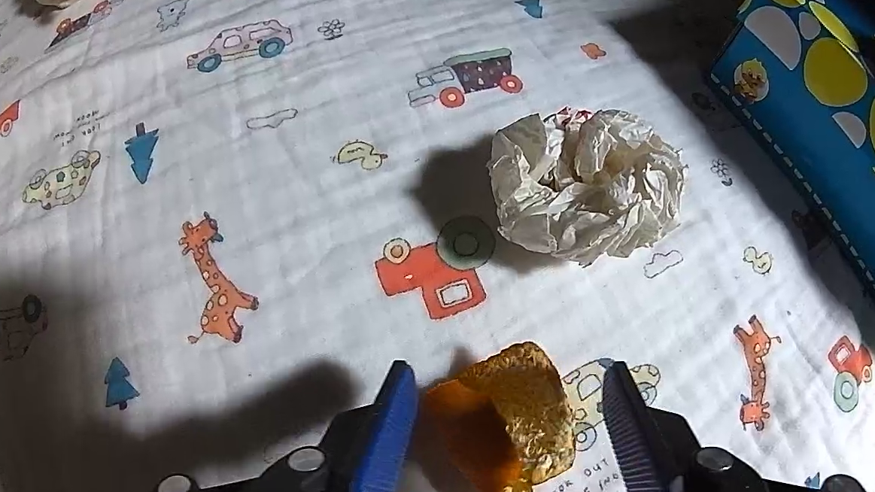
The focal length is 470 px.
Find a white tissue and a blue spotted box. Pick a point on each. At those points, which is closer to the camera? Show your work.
White tissue: at (583, 187), depth: about 14.5 cm
Blue spotted box: at (805, 68), depth: about 18.1 cm
Depths: 14.5 < 18.1
Answer: white tissue
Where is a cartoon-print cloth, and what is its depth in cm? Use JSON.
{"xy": [195, 197], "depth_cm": 15.2}
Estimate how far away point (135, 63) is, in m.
0.165
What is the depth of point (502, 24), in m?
0.224
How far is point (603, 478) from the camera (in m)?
0.148
